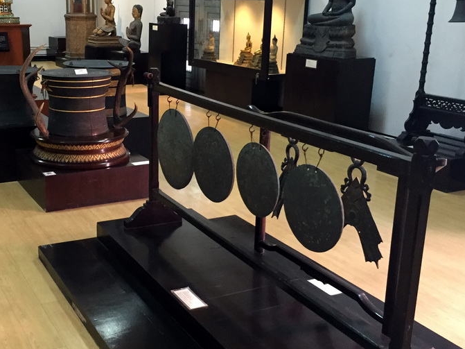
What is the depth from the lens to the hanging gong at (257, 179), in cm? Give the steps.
Opposite edges: (249, 142), (265, 217)
Physical size parallel to the image plane ~ 29.3 cm
Size in pixels = sqrt((265 - 249)**2 + (217 - 142)**2) = 77 px
Focal length ~ 600 px
Depth = focal length * physical size / size in pixels = 600 * 29.3 / 77 = 228.3 cm
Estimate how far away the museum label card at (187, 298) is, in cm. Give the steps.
Opposite edges: (171, 290), (207, 305)
Physical size parallel to the image plane ~ 16.9 cm
Size in pixels = sqrt((207 - 171)**2 + (305 - 290)**2) = 39 px
Depth = focal length * physical size / size in pixels = 600 * 16.9 / 39 = 260.0 cm
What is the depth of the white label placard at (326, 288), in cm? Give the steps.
Opposite edges: (307, 280), (342, 293)
Physical size parallel to the image plane ~ 16.6 cm
Size in pixels = sqrt((342 - 307)**2 + (293 - 280)**2) = 37 px
Depth = focal length * physical size / size in pixels = 600 * 16.6 / 37 = 269.2 cm
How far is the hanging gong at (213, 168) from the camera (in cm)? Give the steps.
Opposite edges: (205, 127), (220, 202)
Physical size parallel to the image plane ~ 33.2 cm
Size in pixels = sqrt((220 - 205)**2 + (202 - 127)**2) = 76 px
Depth = focal length * physical size / size in pixels = 600 * 33.2 / 76 = 262.1 cm
